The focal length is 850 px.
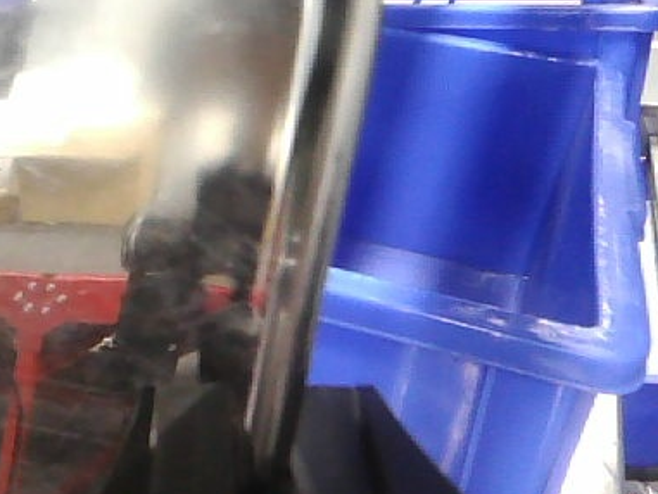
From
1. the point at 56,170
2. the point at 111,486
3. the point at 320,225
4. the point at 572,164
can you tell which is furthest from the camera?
the point at 572,164

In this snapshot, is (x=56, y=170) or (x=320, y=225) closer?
(x=320, y=225)

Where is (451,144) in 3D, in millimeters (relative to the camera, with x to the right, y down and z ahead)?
(96, -81, 682)

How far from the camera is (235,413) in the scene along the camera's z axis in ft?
0.357

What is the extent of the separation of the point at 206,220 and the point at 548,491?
24.5cm

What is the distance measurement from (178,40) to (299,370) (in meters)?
0.059

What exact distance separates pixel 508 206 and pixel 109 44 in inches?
22.69

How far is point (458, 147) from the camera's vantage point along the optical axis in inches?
26.79

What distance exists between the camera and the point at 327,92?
5.04 inches

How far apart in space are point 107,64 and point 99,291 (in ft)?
0.139

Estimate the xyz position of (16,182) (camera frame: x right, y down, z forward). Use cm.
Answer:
(-6.2, -1.3, 16.4)

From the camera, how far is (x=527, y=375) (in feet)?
0.983

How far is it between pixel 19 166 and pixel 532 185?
1.827ft

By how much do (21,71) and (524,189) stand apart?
1.844ft

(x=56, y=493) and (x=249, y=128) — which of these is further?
(x=56, y=493)

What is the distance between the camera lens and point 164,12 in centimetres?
13.8

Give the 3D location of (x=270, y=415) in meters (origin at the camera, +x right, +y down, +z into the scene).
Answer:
(-0.008, 0.021, 0.109)

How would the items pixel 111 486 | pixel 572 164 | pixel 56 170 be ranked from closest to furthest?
pixel 111 486, pixel 56 170, pixel 572 164

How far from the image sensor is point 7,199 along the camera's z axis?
0.166 m

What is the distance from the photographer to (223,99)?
132 mm

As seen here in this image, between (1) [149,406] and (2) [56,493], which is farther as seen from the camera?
(2) [56,493]

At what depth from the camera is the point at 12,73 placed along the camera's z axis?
0.522ft

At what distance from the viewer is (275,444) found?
0.104 meters
